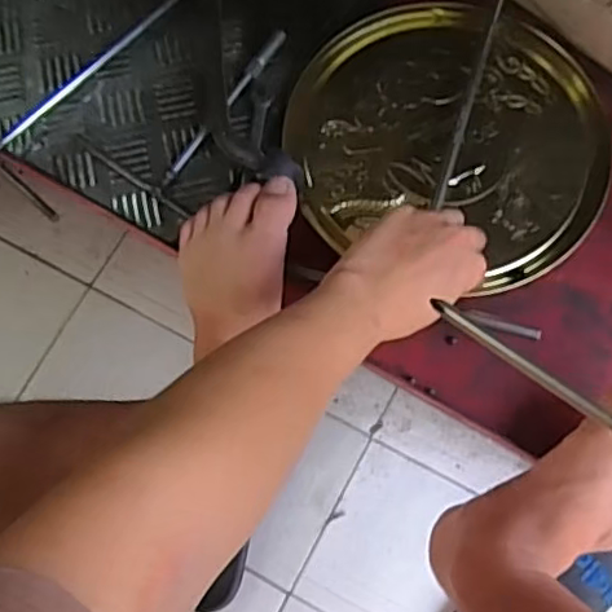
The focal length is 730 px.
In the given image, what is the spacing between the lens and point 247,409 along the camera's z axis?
30.7 centimetres

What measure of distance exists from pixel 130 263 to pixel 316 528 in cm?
40.2

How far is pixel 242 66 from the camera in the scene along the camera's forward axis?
64.8 cm

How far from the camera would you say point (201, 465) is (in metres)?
0.264

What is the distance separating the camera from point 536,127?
63.3 cm

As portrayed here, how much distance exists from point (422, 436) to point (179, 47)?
0.503m

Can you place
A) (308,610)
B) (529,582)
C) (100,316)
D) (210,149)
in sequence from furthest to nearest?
1. (100,316)
2. (308,610)
3. (210,149)
4. (529,582)

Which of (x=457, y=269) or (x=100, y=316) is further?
(x=100, y=316)

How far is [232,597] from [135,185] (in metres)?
0.468

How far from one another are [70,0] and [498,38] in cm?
38.5

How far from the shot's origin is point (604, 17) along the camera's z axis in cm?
35.9

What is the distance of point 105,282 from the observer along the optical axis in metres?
0.933

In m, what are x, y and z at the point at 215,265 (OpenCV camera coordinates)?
(-0.065, -0.028, 0.529)

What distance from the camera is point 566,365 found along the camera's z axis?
1.838 ft

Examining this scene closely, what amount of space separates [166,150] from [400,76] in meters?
0.209

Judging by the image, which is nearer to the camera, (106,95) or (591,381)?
(591,381)

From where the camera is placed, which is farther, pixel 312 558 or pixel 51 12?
pixel 312 558

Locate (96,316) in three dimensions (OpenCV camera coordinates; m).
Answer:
(-0.265, 0.014, 0.923)

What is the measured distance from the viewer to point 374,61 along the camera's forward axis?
2.110 feet

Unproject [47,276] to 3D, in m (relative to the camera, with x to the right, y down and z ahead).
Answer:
(-0.330, -0.037, 0.934)

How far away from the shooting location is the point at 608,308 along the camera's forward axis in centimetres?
57.4

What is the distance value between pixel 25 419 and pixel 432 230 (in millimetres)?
282

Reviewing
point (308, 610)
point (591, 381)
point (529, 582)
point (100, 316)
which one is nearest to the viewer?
point (529, 582)
